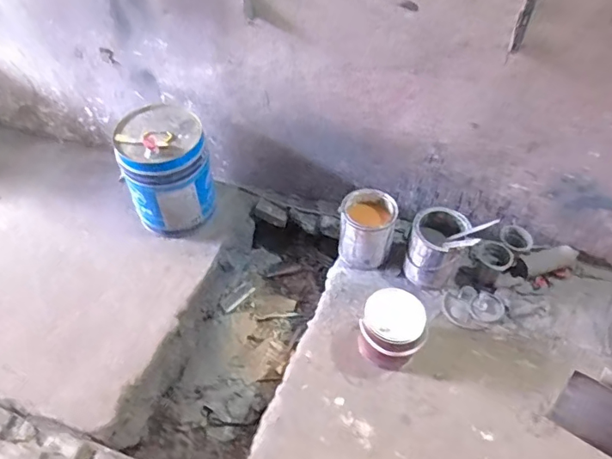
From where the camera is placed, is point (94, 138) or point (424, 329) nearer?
point (424, 329)

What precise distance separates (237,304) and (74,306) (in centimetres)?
53.4

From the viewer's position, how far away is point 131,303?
1527mm

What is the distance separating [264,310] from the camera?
176.5 cm

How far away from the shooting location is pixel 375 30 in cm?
123.8

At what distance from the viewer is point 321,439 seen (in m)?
1.25

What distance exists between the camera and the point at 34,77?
183.5 centimetres

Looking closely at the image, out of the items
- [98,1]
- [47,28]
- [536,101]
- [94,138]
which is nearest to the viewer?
[536,101]

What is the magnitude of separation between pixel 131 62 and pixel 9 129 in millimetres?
933

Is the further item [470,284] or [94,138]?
[94,138]

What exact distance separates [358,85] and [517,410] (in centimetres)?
96.7

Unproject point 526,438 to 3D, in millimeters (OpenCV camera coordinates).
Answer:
(555, 527, 1251)

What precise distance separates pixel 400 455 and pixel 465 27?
3.453ft

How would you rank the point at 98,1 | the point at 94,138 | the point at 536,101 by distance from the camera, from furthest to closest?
the point at 94,138 > the point at 98,1 > the point at 536,101

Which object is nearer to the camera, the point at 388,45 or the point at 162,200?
the point at 388,45

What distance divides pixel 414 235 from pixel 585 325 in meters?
0.59

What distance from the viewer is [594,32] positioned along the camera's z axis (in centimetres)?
110.9

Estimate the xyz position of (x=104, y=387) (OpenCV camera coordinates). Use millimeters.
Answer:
(-561, 439, 1382)

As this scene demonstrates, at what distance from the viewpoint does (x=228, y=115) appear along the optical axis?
1.62 meters

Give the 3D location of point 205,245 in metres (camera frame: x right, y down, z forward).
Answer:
(-0.348, 0.055, 1.729)

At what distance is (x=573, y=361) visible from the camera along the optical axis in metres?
1.45

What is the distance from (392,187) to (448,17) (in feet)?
2.02

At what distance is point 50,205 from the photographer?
181.4cm
